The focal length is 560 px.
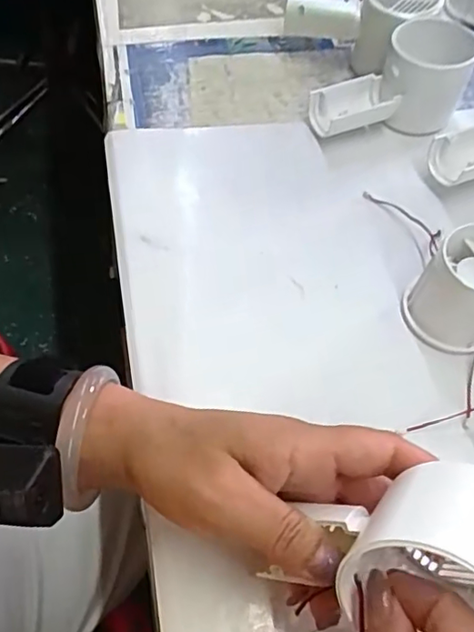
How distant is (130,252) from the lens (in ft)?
1.180

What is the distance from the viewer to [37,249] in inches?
50.89

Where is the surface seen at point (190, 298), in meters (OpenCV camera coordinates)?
(-0.030, -0.009, 0.351)

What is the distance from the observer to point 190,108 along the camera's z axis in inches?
17.50

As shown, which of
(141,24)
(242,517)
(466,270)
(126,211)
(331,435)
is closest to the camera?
(242,517)

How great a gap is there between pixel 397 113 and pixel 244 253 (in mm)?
165

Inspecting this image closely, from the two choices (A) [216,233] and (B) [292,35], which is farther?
(B) [292,35]

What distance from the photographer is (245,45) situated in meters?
0.492

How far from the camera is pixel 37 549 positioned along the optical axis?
1.241 ft

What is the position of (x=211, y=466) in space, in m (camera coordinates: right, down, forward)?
(-0.010, 0.058, 0.211)

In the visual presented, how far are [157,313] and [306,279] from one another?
95 millimetres

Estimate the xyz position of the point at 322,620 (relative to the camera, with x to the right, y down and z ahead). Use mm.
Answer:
(35, 124, 220)

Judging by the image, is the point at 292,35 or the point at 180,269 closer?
the point at 180,269

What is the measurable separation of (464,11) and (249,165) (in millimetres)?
274

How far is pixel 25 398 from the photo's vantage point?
0.811 feet

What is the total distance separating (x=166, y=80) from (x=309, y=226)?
0.586 ft

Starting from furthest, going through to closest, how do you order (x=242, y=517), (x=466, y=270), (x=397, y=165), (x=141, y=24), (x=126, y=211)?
(x=141, y=24) > (x=397, y=165) > (x=126, y=211) > (x=466, y=270) > (x=242, y=517)

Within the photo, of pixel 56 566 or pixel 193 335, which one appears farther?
pixel 56 566

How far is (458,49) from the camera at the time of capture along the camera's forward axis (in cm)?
41.0

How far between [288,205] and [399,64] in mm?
131

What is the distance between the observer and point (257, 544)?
0.666 feet

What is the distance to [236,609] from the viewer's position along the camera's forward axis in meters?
0.248

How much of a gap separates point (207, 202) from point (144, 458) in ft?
0.697
